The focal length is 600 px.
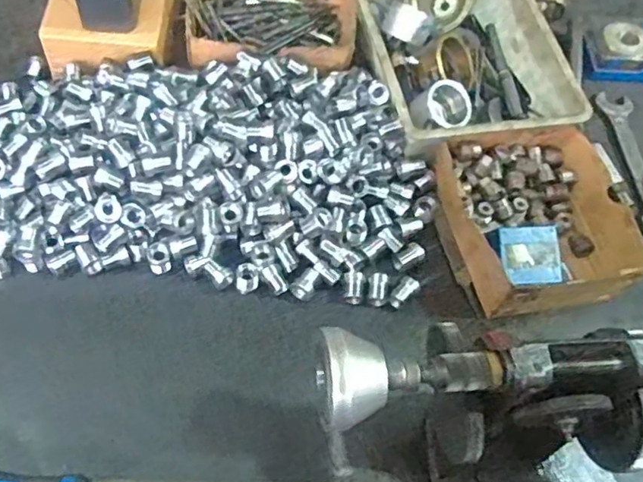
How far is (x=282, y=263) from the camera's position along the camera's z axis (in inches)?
20.50

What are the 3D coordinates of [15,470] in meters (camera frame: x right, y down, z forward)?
(-0.221, 0.166, 0.402)

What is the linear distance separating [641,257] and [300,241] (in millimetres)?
282

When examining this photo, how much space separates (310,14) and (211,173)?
0.256 m

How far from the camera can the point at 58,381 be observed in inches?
17.93

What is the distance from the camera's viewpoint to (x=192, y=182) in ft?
1.647

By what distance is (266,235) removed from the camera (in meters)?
0.521

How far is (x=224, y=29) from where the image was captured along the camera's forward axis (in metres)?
0.633

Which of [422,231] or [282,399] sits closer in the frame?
[282,399]

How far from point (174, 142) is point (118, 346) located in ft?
0.596

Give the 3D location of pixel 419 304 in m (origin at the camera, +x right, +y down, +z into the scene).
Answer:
(0.082, 0.055, 0.534)

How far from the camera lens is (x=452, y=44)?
649 mm

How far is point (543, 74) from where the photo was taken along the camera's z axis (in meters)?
0.629

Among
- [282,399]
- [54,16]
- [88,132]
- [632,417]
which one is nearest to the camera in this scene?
[632,417]

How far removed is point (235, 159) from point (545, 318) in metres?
0.304

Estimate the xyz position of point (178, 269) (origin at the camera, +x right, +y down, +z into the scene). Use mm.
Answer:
(-125, 25, 513)

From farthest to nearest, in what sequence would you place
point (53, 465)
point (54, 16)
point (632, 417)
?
point (54, 16)
point (53, 465)
point (632, 417)

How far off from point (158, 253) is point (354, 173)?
0.629 feet

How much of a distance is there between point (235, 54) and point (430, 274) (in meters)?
0.282

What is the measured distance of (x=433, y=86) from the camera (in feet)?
1.902

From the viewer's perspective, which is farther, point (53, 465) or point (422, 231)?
point (422, 231)

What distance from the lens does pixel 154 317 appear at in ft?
1.622

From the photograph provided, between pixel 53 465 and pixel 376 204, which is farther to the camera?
pixel 376 204
